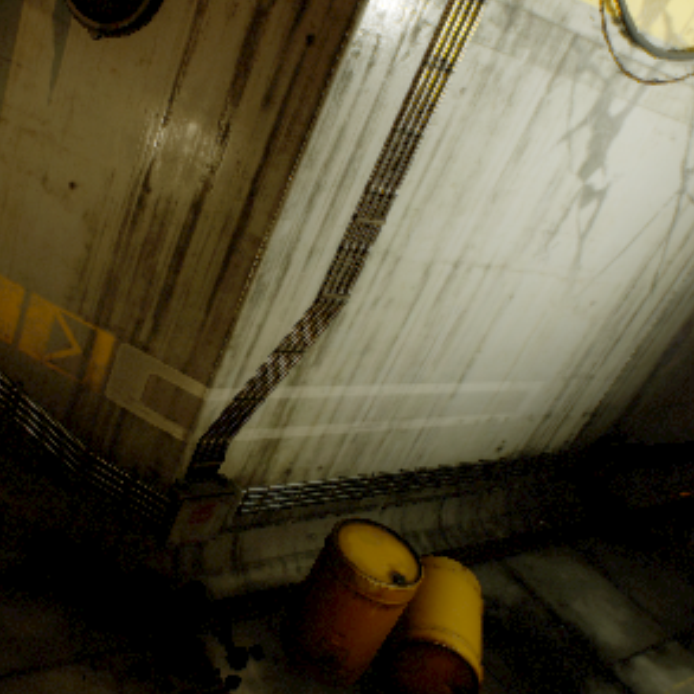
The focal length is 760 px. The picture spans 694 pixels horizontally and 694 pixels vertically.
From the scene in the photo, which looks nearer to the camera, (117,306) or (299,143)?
(299,143)

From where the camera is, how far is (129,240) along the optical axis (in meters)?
5.47

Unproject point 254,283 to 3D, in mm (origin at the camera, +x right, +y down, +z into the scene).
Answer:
(-675, -454, 5361)

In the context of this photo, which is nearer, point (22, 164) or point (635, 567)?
point (22, 164)

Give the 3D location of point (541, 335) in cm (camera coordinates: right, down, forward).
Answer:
(189, -12, 827)

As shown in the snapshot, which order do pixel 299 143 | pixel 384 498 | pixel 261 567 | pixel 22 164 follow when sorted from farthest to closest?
pixel 384 498 → pixel 261 567 → pixel 22 164 → pixel 299 143

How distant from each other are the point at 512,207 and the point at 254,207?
98.7 inches

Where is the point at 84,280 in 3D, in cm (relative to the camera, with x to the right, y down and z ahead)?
(-206, -52, 566)

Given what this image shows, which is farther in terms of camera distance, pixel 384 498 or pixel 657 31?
pixel 384 498

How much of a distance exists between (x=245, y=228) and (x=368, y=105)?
1.13 metres

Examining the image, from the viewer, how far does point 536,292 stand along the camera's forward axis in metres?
7.73

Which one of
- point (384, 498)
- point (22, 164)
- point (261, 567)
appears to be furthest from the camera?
point (384, 498)

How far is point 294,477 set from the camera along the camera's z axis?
706 cm

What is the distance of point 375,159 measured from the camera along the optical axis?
17.8ft

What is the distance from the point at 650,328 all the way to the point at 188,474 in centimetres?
610

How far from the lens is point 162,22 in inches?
194

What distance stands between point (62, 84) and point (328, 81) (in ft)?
6.44

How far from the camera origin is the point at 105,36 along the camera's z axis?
5.00 meters

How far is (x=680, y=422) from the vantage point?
12268 millimetres

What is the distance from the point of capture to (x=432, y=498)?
8966 millimetres

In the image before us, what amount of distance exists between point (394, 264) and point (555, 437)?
15.3ft

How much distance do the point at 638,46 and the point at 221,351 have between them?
13.3 feet

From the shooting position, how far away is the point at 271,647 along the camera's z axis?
6.51 m
